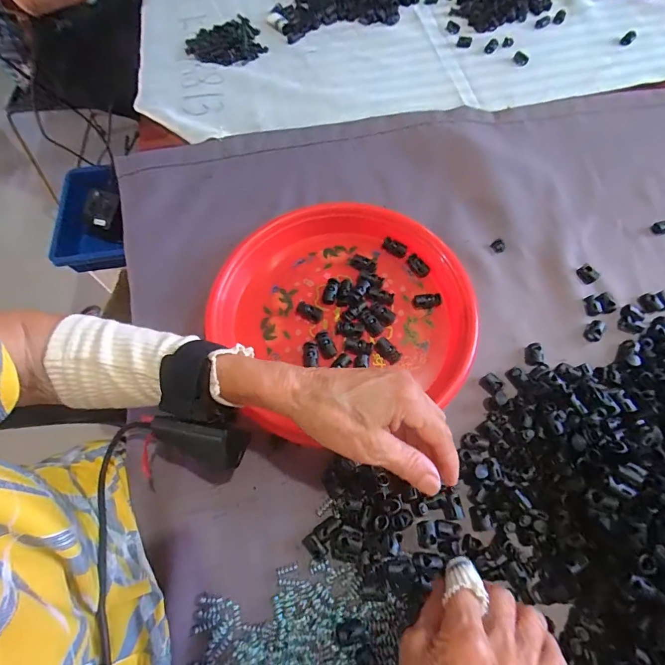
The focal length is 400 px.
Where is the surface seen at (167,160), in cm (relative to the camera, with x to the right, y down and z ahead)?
(-20.7, -21.7, 50.1)

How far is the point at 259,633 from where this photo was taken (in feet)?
0.99

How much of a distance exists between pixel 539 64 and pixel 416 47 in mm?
176

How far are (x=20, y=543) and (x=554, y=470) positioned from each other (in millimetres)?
380

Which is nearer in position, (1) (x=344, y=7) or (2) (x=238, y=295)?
(2) (x=238, y=295)

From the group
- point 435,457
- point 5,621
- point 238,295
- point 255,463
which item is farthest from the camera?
point 238,295

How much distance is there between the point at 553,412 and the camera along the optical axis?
1.101 ft

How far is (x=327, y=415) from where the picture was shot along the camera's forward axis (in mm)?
244

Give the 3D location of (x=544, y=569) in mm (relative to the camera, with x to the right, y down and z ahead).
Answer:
(166, 186, 312)

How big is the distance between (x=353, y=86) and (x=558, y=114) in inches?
10.80

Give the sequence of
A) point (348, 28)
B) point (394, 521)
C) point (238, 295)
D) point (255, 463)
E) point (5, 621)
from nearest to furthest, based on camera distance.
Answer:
point (5, 621)
point (394, 521)
point (255, 463)
point (238, 295)
point (348, 28)

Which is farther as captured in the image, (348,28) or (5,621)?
(348,28)

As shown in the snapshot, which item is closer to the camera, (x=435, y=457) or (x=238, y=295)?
(x=435, y=457)

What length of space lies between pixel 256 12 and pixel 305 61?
0.493ft

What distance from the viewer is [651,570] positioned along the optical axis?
0.909ft

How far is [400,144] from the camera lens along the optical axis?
501 mm

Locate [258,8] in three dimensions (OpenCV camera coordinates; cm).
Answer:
(-11.8, -51.7, 63.6)

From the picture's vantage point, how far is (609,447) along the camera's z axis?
31.8 cm

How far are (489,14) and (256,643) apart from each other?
2.727ft

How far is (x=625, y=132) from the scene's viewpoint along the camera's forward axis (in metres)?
0.49

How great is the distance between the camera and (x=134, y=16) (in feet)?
2.23

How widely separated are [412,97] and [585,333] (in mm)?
390

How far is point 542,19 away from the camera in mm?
601
